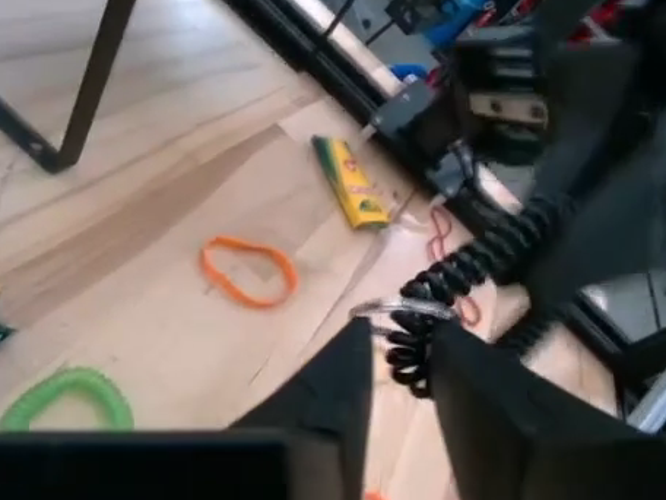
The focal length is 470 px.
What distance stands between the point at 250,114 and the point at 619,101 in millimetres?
334

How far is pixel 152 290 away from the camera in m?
0.269

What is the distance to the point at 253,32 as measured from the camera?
50.4cm

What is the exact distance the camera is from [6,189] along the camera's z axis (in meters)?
0.255

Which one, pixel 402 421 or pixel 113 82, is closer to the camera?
pixel 402 421

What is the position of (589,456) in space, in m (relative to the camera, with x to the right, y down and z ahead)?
(0.024, 0.020, 0.043)

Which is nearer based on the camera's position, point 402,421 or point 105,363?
point 105,363

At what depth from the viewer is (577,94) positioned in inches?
5.48

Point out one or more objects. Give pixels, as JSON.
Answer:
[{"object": "orange band", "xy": [247, 271]}, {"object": "metal ring", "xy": [392, 309]}]

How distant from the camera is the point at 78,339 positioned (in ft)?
0.759

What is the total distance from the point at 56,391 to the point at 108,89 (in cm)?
21.6

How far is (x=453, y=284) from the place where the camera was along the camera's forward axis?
10.7 cm

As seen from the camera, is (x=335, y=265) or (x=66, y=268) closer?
(x=66, y=268)

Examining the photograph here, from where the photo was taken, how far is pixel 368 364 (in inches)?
3.37

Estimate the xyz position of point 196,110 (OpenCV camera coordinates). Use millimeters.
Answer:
(-107, -110, 380)

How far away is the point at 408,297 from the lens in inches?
4.26

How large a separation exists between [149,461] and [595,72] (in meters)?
0.154

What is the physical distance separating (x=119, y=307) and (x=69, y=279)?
27 mm
